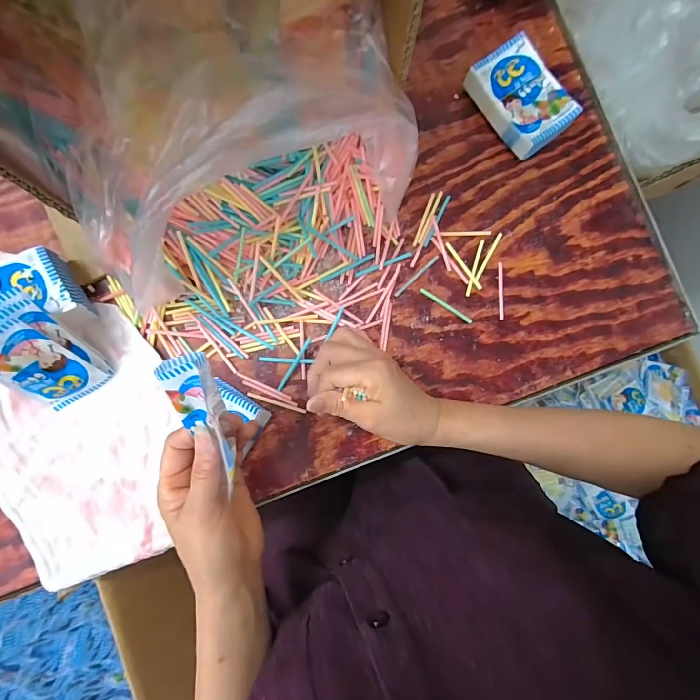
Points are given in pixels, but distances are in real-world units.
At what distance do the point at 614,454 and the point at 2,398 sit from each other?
560 mm

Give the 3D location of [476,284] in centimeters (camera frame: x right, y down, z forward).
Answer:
(13.3, -6.9, 40.3)

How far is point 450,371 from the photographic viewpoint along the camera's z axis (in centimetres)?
39.7

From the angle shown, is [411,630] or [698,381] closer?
[411,630]

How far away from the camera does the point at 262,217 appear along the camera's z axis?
0.377 m

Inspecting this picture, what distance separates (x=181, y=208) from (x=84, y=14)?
13.9cm

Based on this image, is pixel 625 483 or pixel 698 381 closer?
pixel 625 483

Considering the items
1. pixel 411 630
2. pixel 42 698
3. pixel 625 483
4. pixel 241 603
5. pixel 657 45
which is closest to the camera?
pixel 411 630

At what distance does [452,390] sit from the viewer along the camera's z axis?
1.293 feet

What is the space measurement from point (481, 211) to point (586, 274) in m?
0.131

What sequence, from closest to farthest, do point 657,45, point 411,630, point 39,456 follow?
1. point 411,630
2. point 39,456
3. point 657,45

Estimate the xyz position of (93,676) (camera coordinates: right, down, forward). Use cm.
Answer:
(-32.8, 41.9, 47.6)

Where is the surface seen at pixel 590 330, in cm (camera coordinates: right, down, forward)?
(25.3, -2.1, 40.6)

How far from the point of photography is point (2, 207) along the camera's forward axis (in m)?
0.397

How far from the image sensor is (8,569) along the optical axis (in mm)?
358

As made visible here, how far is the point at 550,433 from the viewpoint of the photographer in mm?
330

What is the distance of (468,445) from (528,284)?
0.625 ft

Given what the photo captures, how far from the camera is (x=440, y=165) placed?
41.9 cm

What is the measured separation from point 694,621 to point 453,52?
20.78 inches

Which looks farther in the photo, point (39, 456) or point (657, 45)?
point (657, 45)

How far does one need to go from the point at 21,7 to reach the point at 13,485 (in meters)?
0.402

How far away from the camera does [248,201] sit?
37.3cm

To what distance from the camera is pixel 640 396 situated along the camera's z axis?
2.498 ft
